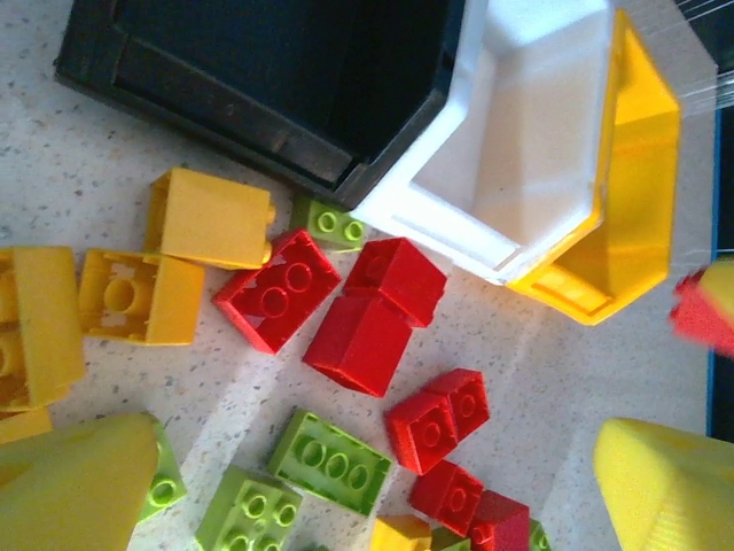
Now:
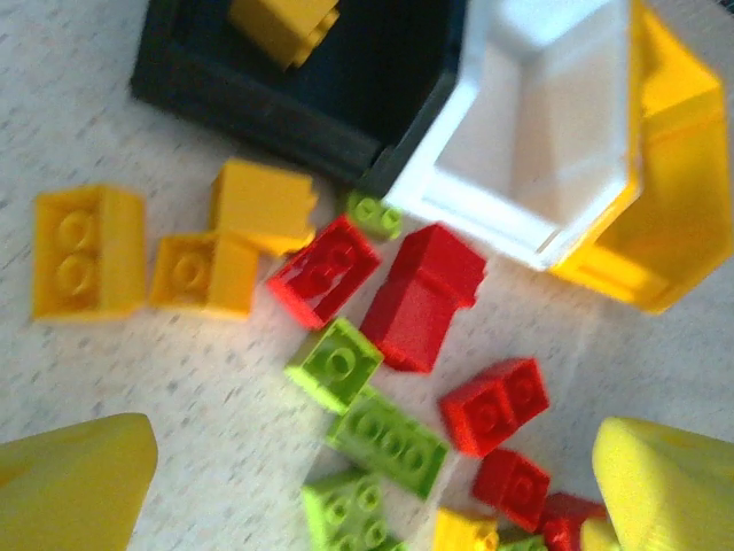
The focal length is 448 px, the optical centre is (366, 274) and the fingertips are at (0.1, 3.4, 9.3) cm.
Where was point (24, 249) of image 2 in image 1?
out of view
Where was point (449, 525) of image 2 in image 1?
[385, 531]
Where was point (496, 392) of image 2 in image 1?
[442, 408]
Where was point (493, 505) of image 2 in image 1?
[429, 514]
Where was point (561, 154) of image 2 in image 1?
[530, 168]
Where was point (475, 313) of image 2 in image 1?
[426, 324]
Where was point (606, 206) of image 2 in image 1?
[568, 232]
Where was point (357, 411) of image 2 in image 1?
[303, 436]
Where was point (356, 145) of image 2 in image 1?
[327, 157]
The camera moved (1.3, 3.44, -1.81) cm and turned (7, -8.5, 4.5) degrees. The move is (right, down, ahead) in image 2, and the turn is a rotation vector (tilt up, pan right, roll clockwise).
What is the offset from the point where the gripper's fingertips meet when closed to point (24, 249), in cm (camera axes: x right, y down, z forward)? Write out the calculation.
Match in image 1: out of view, so can't triangulate
Depth ≈ 17.3 cm
Right of the camera ≈ -13.4 cm
Down from the camera ≈ -1.0 cm
Offset = (right, down, depth) − fingertips = (-13.4, -1.0, 17.3) − (0.1, 3.4, 9.3) = (-13.5, -4.4, 8.0) cm
Between the fingers? no
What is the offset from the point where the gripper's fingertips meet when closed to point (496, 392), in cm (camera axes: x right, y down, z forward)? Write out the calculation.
Match in image 1: (442, 408)
Lens distortion: small
With the camera's turn undone = (442, 408) rotated by (-7, 8.5, -4.5) degrees = (532, 467)
Disparity in y = 467 − 392 = 75 px
Pixels from centre = 467 − 274 = 193 px
Depth = (focal length × move down − pixels from centre × move ahead) ÷ disparity = (448 × 3.44 − 193 × (-1.81)) ÷ 75 = (1541.12 − (-349.33)) ÷ 75 = 1890.45 ÷ 75 = 25.2 cm
Right of the camera = (x − centre x) × depth ÷ focal length = (496 − 366) × 25.2 ÷ 448 = 7.3 cm
Down from the camera = (y − centre y) × depth ÷ focal length = (392 − 274) × 25.2 ÷ 448 = 6.6 cm
Offset = (right, down, depth) − fingertips = (7.3, 6.6, 25.2) − (0.1, 3.4, 9.3) = (7.2, 3.2, 15.9) cm
Between the fingers? no
